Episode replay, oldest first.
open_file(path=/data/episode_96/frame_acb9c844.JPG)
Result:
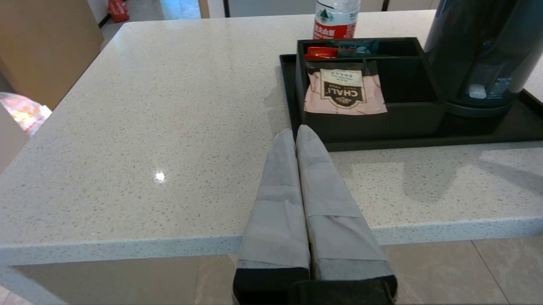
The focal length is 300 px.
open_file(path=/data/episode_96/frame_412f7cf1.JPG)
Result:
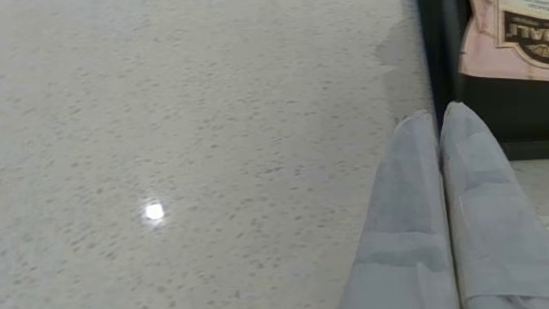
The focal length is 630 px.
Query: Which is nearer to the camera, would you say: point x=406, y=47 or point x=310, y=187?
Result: Point x=310, y=187 is nearer the lens.
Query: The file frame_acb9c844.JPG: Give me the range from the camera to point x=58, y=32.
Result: Depth: 177.4 cm.
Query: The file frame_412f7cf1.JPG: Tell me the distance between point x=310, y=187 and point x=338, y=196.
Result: 1.8 cm or so.
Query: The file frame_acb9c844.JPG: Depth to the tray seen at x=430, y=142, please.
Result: The camera is 36.6 cm from the tray seen at x=430, y=142.
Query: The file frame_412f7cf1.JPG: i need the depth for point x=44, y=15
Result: 53.4 cm.
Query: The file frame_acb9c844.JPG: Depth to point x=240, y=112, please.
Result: Depth: 42.9 cm.
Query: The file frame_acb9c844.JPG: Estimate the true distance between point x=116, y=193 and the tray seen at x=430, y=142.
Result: About 37.8 cm, straight-line.
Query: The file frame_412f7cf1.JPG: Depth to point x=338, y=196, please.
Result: I'd say 35.4 cm.
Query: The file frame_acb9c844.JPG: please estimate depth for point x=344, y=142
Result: The depth is 35.7 cm.
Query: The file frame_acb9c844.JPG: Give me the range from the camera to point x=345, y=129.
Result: Around 34.2 cm.
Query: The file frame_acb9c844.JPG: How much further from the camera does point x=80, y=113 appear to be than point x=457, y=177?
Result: By about 9.5 cm.
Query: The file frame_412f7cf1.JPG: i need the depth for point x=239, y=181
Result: Estimated at 37.3 cm.
